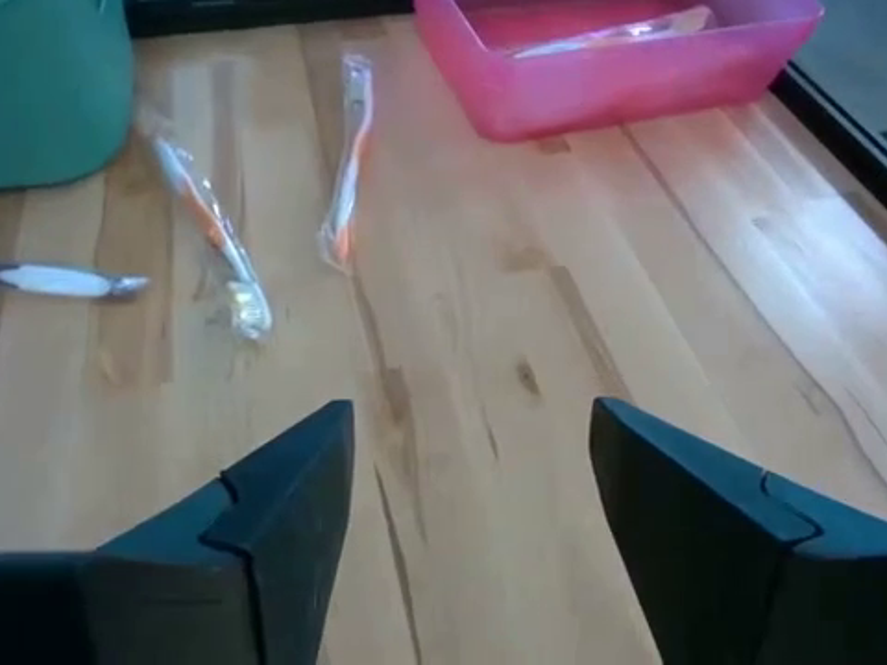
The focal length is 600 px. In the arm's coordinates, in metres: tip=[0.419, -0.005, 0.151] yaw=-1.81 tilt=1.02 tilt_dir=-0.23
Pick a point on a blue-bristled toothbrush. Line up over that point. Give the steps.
Blue-bristled toothbrush: pixel (52, 279)
Where the gripper would land: (461, 623)
Gap right in the image ≈ -0.216 m
Gap up in the image ≈ 0.163 m
Image right, in the arm's axes = (cos(yaw), sin(yaw)) = (cos(-1.81), sin(-1.81)) = (-0.237, -0.972)
Image up, in the arm's axes = (-sin(yaw), cos(yaw)) = (0.972, -0.237)
Move = gap right · image right + gap up · image up = -0.216 · (-0.237, -0.972) + 0.163 · (0.972, -0.237) = (0.210, 0.171) m
Goal = tip + move = (0.419, -0.005) + (0.210, 0.171) = (0.629, 0.166) m
Length of the move = √(0.210² + 0.171²) = 0.271 m
Lined up before moving (within 0.02 m)? 0.271 ≥ 0.02, so no
